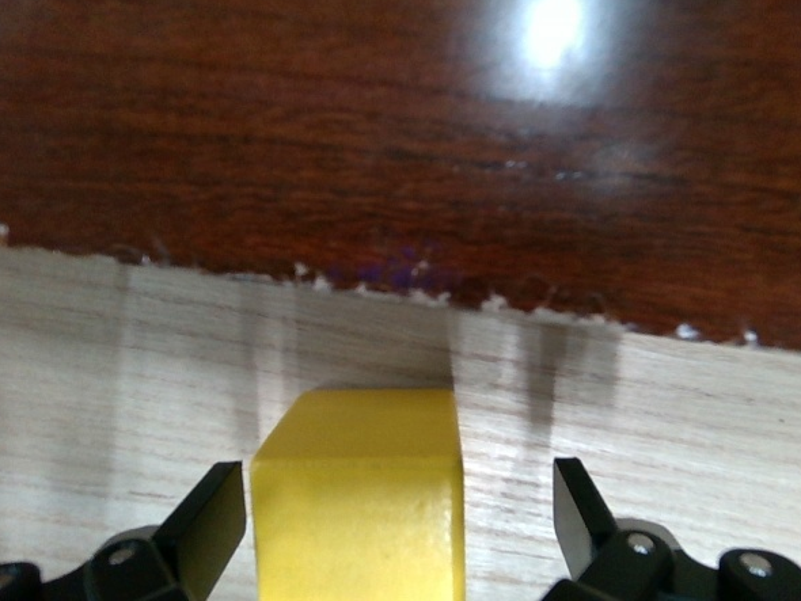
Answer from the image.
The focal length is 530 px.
1. Can you tell how far the yellow block near 356,475 is from the camera? No need to be exact.
about 118 mm
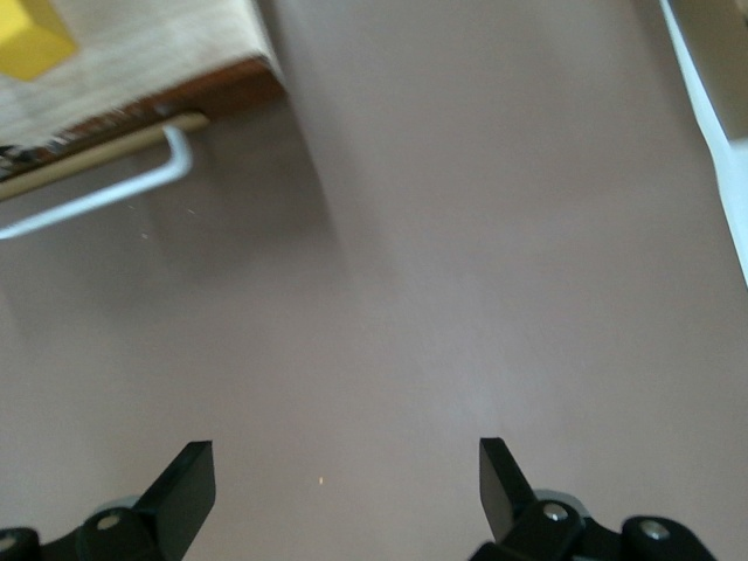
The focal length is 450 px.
2. Can you tell how far the yellow block near 37,41 is from the camera? No need to be exact.
about 282 mm
